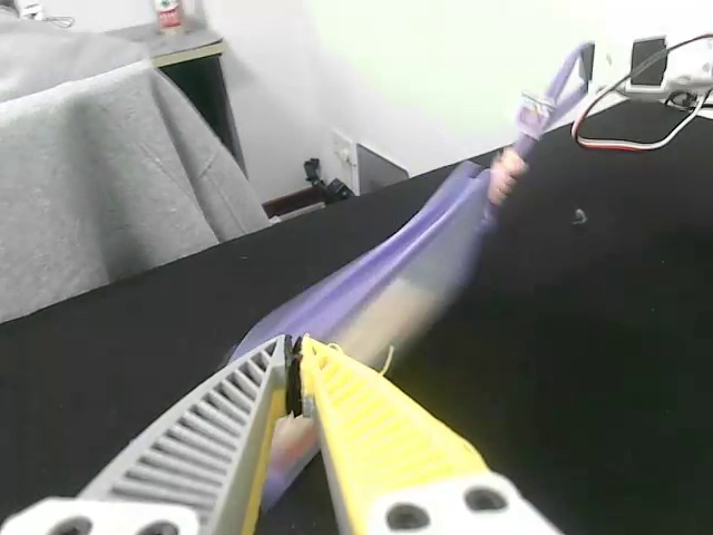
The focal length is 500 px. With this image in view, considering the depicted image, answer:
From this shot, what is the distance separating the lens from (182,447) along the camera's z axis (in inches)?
3.52

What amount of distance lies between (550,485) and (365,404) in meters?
0.273

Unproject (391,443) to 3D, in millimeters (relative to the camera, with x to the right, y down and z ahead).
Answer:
(7, 33, 94)

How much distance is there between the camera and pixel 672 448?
325 mm

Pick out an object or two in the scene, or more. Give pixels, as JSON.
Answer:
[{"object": "grey cloth", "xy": [99, 167]}]

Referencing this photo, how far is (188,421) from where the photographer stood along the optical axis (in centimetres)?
9.7

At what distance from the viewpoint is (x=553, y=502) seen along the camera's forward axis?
31.3 cm

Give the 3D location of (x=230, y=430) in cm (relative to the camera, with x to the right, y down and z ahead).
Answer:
(-2.4, 3.1, 9.6)

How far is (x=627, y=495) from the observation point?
1.003ft

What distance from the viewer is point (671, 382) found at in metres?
0.369

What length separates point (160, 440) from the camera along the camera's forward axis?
0.297 ft

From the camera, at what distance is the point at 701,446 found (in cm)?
32.1
